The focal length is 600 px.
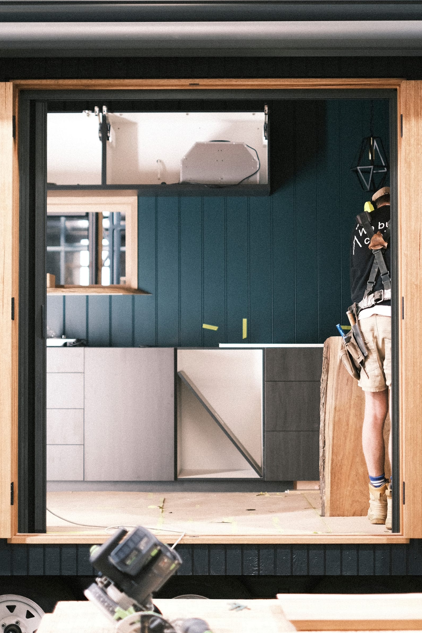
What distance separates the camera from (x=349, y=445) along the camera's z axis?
337 centimetres

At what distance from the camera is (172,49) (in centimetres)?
254

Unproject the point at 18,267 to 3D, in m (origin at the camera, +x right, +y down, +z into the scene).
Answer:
(-0.86, -0.22, 2.71)

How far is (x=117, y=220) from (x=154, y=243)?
1.02m

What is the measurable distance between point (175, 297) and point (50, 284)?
0.98 metres

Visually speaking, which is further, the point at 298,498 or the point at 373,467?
the point at 298,498

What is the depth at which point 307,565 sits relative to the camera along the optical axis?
261 centimetres

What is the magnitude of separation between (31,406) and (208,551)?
3.37ft

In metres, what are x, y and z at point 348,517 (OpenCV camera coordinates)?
(0.72, 1.06, 3.17)

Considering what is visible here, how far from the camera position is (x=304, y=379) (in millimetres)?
4281

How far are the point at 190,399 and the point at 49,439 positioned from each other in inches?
42.5

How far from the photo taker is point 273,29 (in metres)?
2.43

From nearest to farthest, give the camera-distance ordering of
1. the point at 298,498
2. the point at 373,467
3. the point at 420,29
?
the point at 420,29, the point at 373,467, the point at 298,498

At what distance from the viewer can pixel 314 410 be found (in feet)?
13.9

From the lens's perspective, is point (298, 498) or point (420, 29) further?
point (298, 498)

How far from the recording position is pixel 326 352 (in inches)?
137

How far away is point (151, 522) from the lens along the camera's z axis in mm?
2999

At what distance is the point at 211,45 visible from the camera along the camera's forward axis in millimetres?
2463

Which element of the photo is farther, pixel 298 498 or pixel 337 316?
pixel 337 316

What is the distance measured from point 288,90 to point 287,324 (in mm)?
2449

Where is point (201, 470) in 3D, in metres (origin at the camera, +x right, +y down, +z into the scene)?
(-0.07, 1.18, 4.62)

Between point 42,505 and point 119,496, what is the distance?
1139mm

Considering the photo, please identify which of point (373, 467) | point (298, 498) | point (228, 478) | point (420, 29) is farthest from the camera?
point (228, 478)
